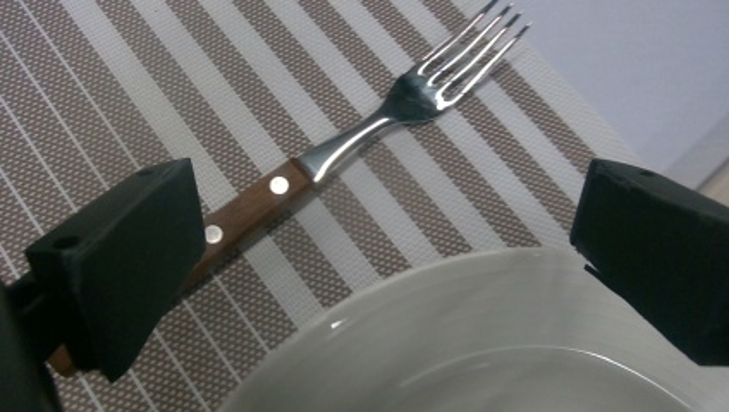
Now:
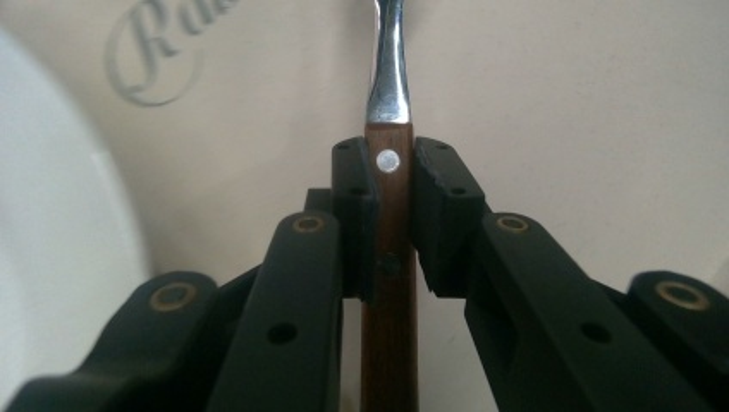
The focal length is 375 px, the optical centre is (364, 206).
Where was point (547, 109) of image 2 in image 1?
out of view
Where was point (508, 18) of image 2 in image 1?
out of view
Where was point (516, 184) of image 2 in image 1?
out of view
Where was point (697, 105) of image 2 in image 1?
out of view
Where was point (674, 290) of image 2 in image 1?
on the gripper
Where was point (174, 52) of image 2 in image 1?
out of view
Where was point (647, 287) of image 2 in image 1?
on the gripper
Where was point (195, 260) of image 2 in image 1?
out of view
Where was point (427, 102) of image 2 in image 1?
out of view
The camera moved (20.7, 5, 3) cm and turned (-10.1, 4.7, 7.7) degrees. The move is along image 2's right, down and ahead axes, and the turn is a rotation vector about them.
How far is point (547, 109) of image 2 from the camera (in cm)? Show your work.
In image 1: out of view, so can't triangulate
Estimated depth ~ 14.1 cm
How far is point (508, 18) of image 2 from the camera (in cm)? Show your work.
In image 1: out of view, so can't triangulate
Estimated depth ~ 14.2 cm
